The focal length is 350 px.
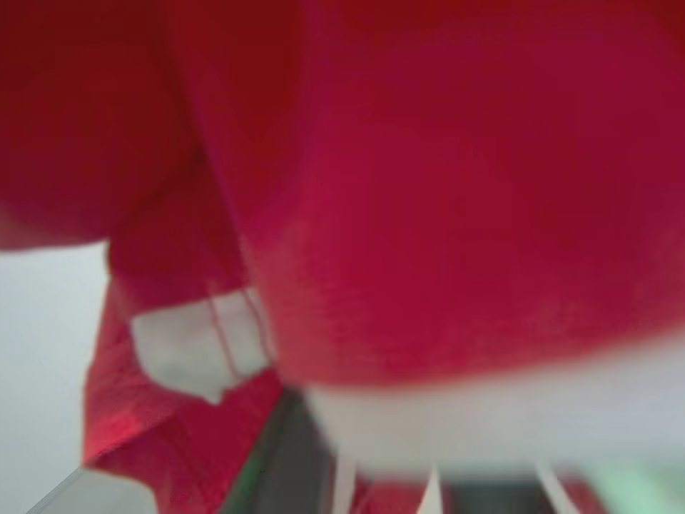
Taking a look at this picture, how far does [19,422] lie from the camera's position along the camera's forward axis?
1.745 feet

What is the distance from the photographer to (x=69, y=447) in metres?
0.590

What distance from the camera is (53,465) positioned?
1.877 feet

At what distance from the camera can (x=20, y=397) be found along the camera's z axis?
0.530 m

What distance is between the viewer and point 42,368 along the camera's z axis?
1.811 feet

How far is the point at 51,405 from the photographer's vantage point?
566 mm

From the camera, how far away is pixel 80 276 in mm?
584
